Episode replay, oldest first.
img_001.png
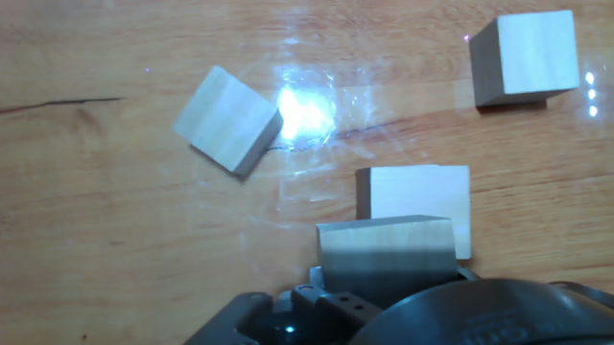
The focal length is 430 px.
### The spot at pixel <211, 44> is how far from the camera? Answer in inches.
15.3 inches.

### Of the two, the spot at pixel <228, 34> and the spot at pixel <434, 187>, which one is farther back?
The spot at pixel <228, 34>.

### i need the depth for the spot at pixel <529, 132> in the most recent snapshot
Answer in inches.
15.2 inches.

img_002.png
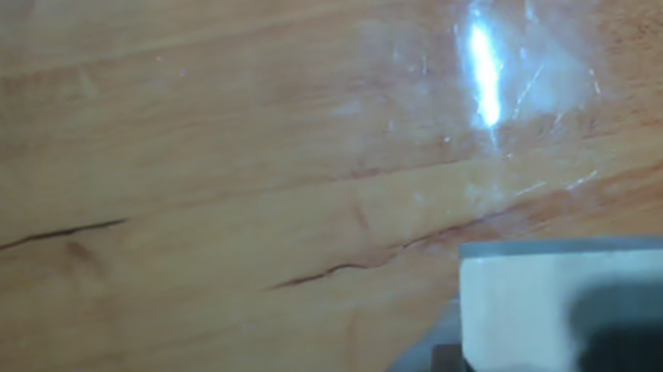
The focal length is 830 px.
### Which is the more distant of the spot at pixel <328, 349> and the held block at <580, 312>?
The spot at pixel <328, 349>.

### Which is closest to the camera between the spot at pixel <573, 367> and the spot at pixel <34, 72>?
The spot at pixel <573, 367>.

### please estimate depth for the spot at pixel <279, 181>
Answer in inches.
20.8 inches.

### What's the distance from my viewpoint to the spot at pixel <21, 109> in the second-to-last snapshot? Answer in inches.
15.2 inches.

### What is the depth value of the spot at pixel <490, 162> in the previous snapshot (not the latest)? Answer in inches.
15.2 inches.

